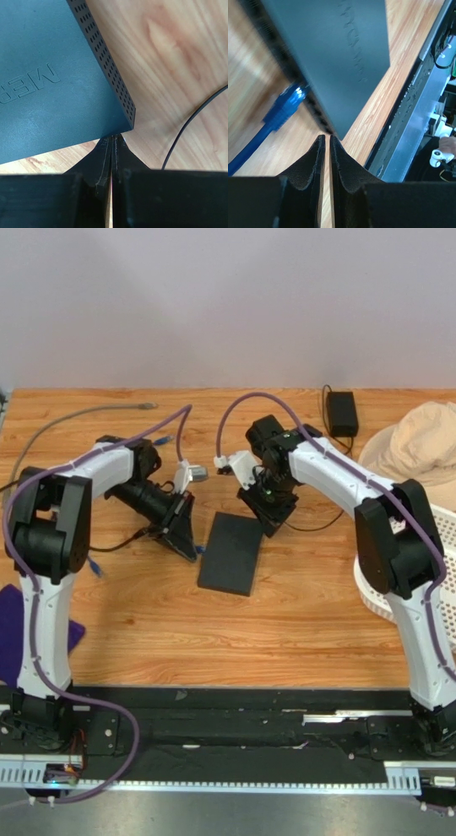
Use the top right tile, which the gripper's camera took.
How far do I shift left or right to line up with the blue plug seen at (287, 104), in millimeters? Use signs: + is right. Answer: -23
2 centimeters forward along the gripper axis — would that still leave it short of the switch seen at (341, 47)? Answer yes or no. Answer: Yes
